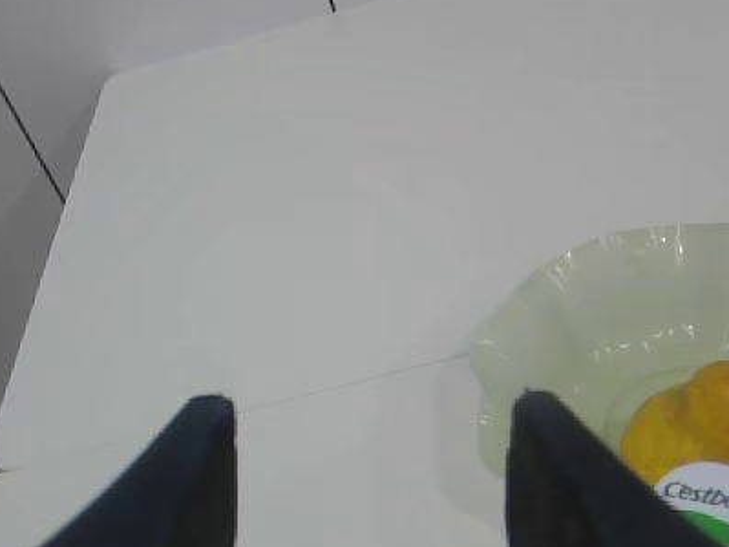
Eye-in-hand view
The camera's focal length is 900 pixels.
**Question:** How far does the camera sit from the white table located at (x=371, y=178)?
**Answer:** approximately 74.0 centimeters

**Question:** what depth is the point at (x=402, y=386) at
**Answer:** approximately 55.0 centimeters

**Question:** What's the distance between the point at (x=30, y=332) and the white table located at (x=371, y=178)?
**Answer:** approximately 29.3 centimeters

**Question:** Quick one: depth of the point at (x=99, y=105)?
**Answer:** approximately 99.3 centimeters

